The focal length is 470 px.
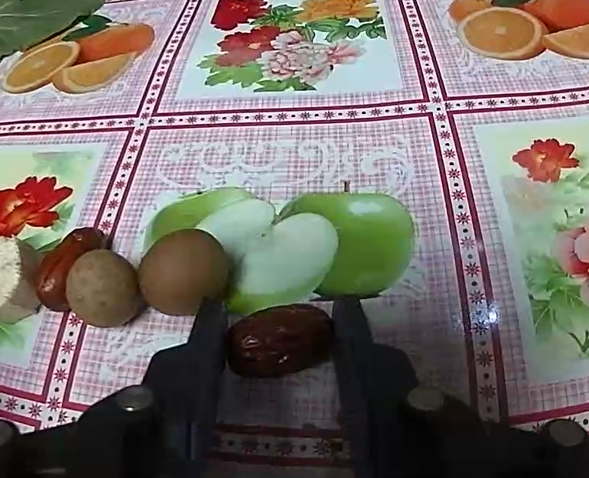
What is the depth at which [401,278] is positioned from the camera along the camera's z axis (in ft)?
0.441

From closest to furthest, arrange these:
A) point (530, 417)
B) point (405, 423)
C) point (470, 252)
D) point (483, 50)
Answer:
1. point (405, 423)
2. point (530, 417)
3. point (470, 252)
4. point (483, 50)

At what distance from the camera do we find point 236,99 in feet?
0.616

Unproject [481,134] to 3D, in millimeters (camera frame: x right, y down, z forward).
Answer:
(68, -37, 159)

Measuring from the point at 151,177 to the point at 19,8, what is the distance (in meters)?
0.213

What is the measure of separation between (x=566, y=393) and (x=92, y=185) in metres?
0.173

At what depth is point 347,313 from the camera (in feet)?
0.366

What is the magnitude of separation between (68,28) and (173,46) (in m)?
0.085

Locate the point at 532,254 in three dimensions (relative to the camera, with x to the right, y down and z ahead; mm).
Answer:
(72, 6, 130)

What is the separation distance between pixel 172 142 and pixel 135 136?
0.018 m

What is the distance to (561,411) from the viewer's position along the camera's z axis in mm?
103

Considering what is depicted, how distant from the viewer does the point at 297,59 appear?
200 millimetres

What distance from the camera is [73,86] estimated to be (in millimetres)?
205

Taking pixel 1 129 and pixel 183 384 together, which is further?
pixel 1 129

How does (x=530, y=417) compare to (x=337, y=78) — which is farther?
(x=337, y=78)

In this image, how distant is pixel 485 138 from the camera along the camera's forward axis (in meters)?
0.158

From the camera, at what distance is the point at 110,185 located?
16.7cm

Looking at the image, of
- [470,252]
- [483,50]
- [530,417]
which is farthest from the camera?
[483,50]

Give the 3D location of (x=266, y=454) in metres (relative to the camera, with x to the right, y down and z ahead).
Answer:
(-0.007, 0.055, 0.111)

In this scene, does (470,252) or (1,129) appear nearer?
(470,252)

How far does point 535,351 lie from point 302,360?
0.207 feet

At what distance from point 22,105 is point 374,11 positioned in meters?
0.185

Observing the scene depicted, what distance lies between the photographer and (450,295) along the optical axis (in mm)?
129
